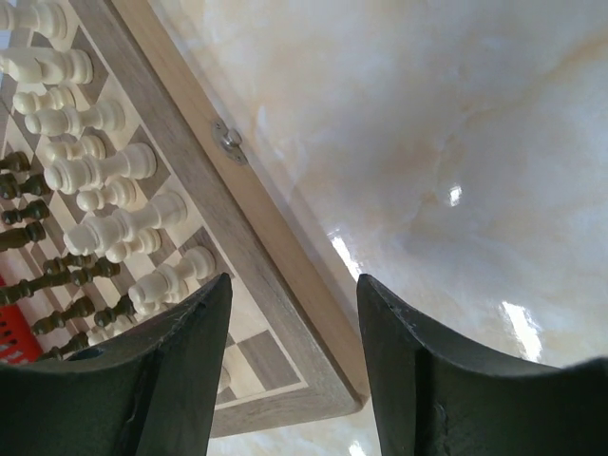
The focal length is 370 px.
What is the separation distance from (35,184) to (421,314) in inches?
11.24

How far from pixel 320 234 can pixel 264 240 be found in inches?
1.06

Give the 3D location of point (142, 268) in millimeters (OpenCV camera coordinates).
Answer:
(-102, 24, 235)

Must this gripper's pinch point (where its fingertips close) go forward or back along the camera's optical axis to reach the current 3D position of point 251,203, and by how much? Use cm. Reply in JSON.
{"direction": "forward", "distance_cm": 3.0}

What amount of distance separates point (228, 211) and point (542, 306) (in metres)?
0.134

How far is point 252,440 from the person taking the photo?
279mm

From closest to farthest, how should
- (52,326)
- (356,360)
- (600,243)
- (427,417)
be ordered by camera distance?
(427,417), (600,243), (356,360), (52,326)

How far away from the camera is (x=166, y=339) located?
82 mm

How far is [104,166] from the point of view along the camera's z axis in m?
0.173

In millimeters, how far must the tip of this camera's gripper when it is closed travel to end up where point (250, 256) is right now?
36

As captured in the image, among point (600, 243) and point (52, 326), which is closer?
point (600, 243)

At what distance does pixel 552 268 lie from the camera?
0.128 m

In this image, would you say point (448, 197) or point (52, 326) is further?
point (52, 326)

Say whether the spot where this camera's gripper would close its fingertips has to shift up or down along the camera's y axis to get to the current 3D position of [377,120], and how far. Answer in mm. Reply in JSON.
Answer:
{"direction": "up", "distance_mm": 64}

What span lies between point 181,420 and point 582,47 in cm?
14.6

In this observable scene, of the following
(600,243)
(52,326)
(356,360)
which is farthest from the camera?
(52,326)

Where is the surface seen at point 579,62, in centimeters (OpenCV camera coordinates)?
(8.0, -4.9, 10.7)

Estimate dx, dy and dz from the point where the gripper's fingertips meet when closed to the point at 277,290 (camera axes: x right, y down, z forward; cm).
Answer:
(-0.8, 0.7, 2.4)

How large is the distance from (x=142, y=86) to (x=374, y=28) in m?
0.114

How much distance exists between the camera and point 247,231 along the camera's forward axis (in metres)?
0.173

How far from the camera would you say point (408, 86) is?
13.5cm

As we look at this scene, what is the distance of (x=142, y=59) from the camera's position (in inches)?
6.90

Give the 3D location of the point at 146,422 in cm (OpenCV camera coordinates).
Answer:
(-2.8, 3.4, 6.6)

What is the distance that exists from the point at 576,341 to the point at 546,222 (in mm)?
46

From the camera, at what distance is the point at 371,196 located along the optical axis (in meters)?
0.158

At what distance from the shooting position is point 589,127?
0.362ft
